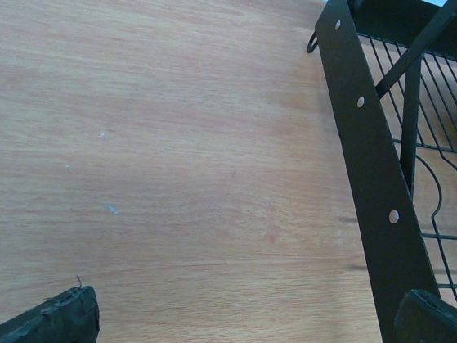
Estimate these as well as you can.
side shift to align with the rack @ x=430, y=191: Right by 162mm.
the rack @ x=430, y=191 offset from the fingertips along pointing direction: 189mm.
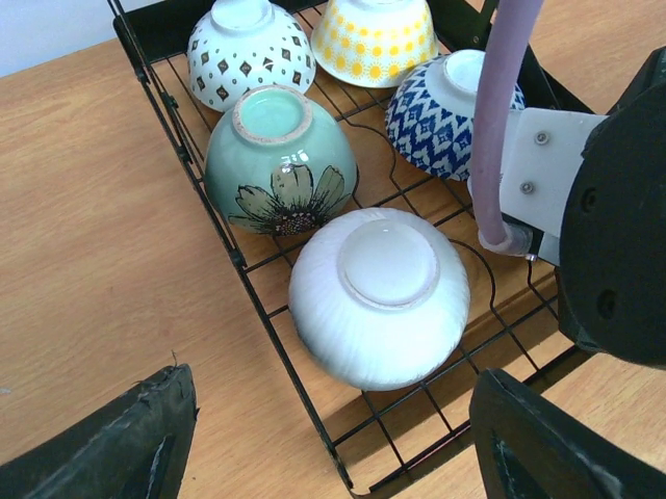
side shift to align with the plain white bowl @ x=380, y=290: Right by 24mm.
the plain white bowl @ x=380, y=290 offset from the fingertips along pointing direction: 113mm.
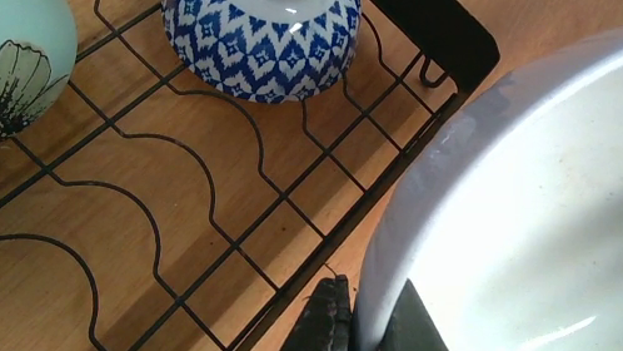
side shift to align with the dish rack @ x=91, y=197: Left by 142mm.
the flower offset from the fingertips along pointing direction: 131mm.
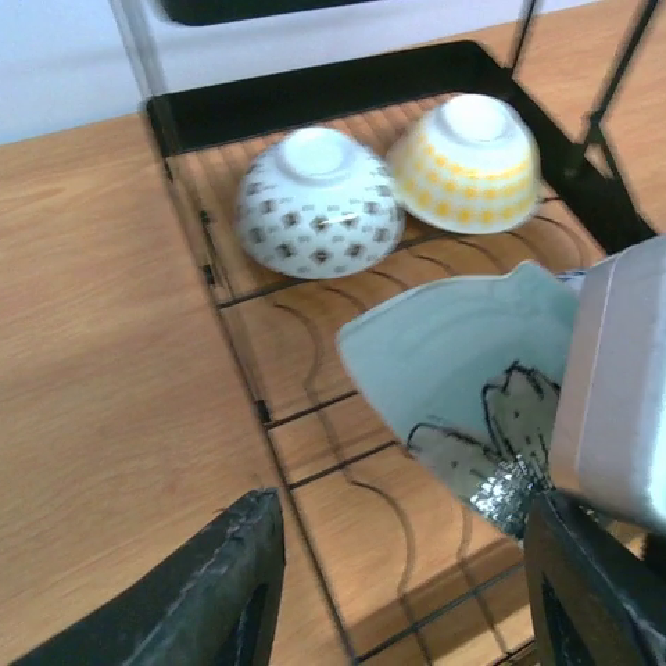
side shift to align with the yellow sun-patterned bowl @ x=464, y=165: Right by 37mm.
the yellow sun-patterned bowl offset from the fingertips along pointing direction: 318mm.
